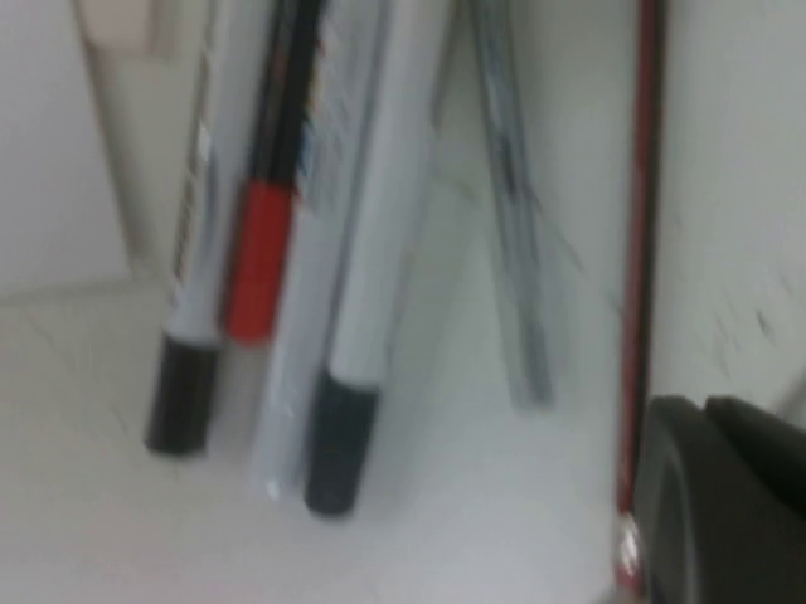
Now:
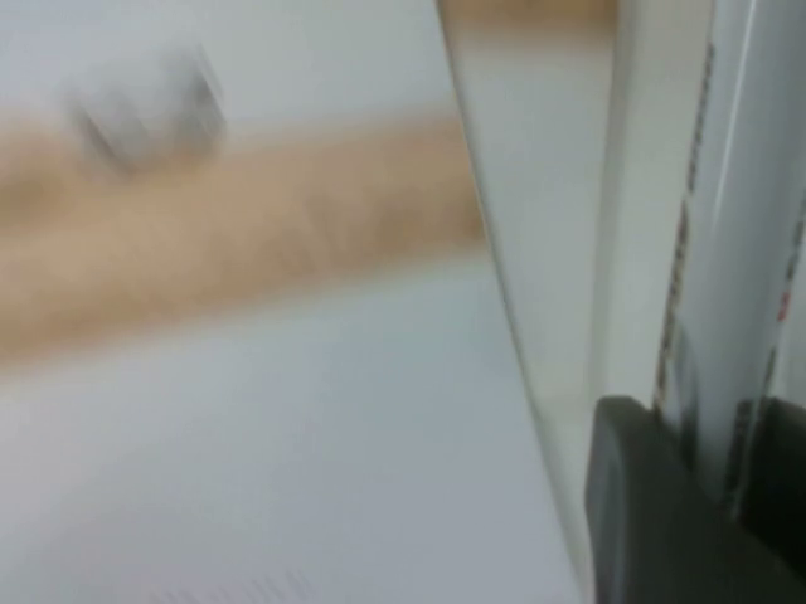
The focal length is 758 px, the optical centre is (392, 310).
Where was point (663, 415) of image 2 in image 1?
on the gripper
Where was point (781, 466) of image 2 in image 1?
on the gripper
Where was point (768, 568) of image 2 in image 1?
on the gripper
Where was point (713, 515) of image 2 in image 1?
on the gripper
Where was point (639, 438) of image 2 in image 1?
on the gripper
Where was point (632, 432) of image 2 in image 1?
on the gripper
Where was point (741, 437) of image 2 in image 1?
on the gripper
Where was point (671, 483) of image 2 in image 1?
on the gripper
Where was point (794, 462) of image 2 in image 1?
on the gripper
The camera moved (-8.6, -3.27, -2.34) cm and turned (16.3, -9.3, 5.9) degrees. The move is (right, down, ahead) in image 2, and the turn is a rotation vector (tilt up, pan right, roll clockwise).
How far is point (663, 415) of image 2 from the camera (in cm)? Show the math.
Match in image 1: it moves with the camera, so can't triangulate
Depth ≈ 10.4 cm
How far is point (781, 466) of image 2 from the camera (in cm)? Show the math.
Match in image 1: it moves with the camera, so can't triangulate
Depth ≈ 10.0 cm
